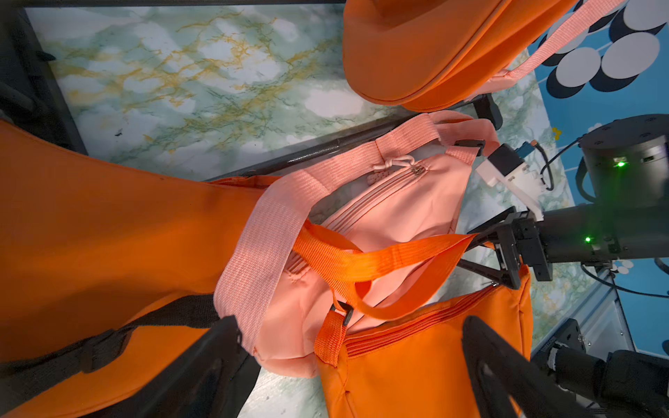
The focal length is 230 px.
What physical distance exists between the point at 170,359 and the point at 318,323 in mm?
121

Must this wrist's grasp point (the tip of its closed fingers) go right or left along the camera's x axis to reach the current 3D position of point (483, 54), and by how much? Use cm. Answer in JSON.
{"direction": "right", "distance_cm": 10.1}

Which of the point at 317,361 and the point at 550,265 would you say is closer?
the point at 317,361

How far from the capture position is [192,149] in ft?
0.786

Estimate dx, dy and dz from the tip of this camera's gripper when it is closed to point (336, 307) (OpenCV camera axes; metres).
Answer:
(-0.009, 0.053, 0.138)

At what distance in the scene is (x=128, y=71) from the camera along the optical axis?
22.5cm

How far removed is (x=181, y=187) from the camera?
0.617 ft

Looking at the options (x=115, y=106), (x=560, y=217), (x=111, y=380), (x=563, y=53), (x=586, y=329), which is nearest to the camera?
(x=111, y=380)

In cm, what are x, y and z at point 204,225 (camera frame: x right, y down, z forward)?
(-11.7, 2.2, 19.4)

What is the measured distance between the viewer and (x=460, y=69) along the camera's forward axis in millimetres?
184

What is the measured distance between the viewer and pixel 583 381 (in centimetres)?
38.1

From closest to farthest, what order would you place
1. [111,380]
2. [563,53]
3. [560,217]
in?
[111,380] → [560,217] → [563,53]

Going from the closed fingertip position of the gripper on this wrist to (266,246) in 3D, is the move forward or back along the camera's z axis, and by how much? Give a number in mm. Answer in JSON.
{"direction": "forward", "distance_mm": 81}

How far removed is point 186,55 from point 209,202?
16.3 cm

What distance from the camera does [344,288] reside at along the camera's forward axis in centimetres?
18.7

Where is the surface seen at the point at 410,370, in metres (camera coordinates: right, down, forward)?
(0.078, 0.197, 0.283)

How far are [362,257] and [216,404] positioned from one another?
117 mm

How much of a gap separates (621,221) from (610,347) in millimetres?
573

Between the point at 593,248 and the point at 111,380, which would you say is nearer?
the point at 111,380

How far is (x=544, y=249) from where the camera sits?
25.3cm

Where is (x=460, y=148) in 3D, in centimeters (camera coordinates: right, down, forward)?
(15.7, -6.2, 32.2)

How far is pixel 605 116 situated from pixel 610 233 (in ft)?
1.704

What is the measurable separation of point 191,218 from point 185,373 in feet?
0.463

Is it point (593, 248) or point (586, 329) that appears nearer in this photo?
point (593, 248)

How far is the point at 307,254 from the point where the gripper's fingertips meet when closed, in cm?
9.6

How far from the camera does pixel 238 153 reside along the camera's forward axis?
259 millimetres

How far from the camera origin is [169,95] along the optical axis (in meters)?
0.237
